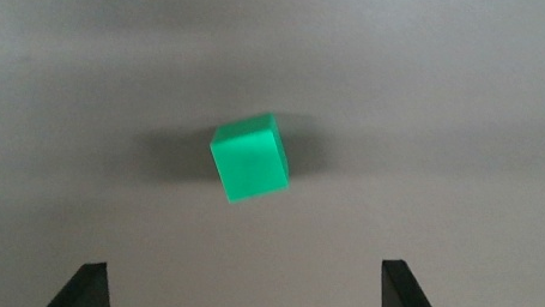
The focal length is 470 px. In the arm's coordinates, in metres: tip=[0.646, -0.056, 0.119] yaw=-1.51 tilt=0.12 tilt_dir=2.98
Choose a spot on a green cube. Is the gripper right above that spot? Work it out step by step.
Green cube: at (249, 157)
Spot straight below the gripper: (259, 170)
Offset right in the picture ≈ -0.005 m
Offset up in the picture ≈ 0.007 m
Picture right, in the arm's axes = (cos(yaw), sin(yaw)) = (cos(-1.51), sin(-1.51)) = (0.061, -0.998)
Picture up, in the arm's axes = (-sin(yaw), cos(yaw)) = (0.998, 0.061)
Move = offset right * picture right + offset up * picture up = -0.005 * (0.061, -0.998) + 0.007 * (0.998, 0.061) = (0.007, 0.005) m
Goal = tip + move = (0.646, -0.056) + (0.007, 0.005) = (0.653, -0.051) m
Distance to move = sqrt(0.007^2 + 0.005^2) = 0.009 m
Lined up (within 0.02 m)? 0.009 < 0.02, so yes
